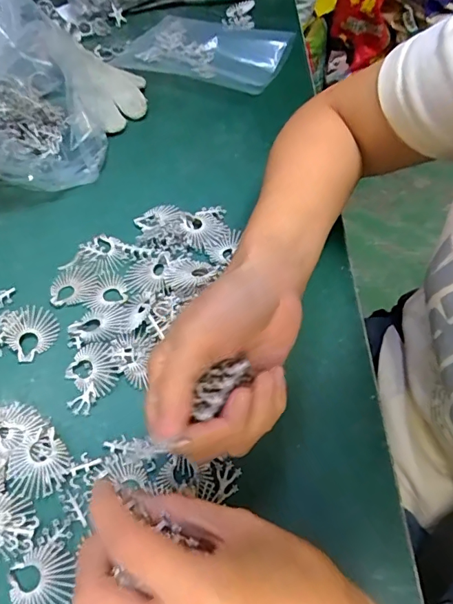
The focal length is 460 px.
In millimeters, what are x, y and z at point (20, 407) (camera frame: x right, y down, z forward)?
(-152, 78, 343)

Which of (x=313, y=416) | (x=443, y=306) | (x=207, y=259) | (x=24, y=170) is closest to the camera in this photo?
(x=443, y=306)

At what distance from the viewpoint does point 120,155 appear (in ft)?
1.653

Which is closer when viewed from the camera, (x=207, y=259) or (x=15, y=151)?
(x=207, y=259)

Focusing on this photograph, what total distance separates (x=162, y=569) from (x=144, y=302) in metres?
0.242

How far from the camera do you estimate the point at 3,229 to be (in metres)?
0.454

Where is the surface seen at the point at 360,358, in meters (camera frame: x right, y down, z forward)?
(0.107, 0.045, 0.370)

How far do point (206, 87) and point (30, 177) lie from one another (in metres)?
0.251

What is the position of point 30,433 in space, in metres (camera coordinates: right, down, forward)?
(-0.137, 0.092, 0.324)

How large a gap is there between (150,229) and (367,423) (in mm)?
252

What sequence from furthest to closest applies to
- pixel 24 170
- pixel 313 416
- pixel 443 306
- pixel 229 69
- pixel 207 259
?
1. pixel 229 69
2. pixel 24 170
3. pixel 207 259
4. pixel 313 416
5. pixel 443 306

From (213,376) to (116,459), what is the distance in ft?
0.442

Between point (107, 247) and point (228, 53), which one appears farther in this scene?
point (228, 53)

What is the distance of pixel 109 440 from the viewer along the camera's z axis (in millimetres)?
329

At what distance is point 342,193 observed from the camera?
36.3 centimetres

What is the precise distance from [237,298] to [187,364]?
4.1cm

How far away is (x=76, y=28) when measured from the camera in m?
0.637

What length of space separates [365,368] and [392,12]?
5.284ft

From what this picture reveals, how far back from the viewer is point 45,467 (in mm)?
315

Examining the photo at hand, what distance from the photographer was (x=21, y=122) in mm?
481

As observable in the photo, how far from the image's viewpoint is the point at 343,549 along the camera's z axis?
0.969 feet

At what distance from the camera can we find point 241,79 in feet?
1.901

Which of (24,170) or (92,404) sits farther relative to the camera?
(24,170)
